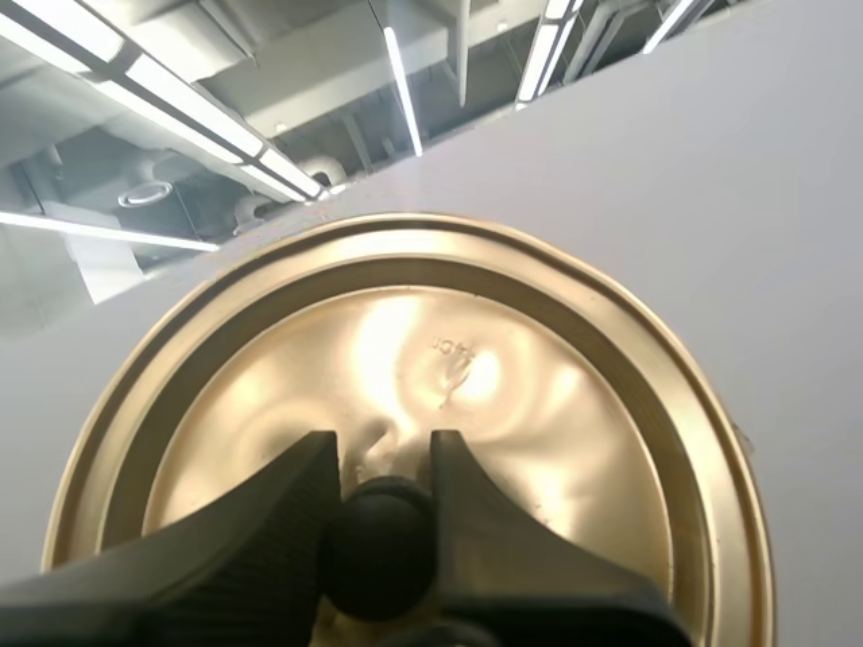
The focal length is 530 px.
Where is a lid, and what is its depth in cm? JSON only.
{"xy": [384, 330], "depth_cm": 14.1}
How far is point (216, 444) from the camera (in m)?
0.141
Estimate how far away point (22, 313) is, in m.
2.341
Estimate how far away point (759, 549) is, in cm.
11.8
